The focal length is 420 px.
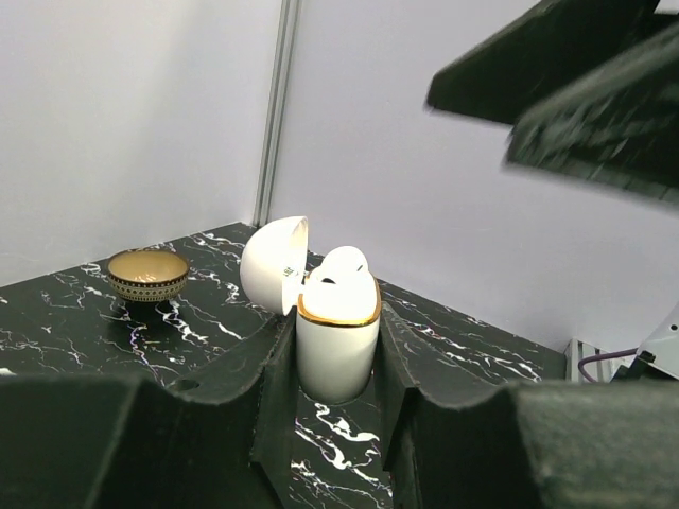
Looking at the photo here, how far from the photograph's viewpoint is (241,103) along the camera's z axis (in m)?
0.856

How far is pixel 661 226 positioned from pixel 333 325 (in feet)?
2.549

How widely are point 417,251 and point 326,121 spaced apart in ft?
1.127

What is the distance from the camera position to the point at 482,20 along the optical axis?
0.709m

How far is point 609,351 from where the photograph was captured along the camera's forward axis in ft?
2.477

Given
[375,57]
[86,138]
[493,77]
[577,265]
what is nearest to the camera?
[493,77]

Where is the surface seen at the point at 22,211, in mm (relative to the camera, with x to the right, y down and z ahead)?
(-441, -65, 567)

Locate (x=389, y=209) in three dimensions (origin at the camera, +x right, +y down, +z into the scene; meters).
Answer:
(0.104, -0.104, 0.880)

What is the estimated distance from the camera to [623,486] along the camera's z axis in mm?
30

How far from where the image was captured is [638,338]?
0.726m

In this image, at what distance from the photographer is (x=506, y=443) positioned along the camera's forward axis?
4.2 cm

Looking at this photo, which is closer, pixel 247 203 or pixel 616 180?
pixel 616 180

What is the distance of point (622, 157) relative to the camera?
101mm

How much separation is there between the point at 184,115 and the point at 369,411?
59.9cm

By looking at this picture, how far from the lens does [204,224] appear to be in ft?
2.929

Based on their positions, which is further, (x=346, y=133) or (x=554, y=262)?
(x=346, y=133)

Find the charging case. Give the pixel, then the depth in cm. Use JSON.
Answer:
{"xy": [337, 345], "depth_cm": 10.3}

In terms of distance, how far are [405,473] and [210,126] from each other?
82.4 centimetres
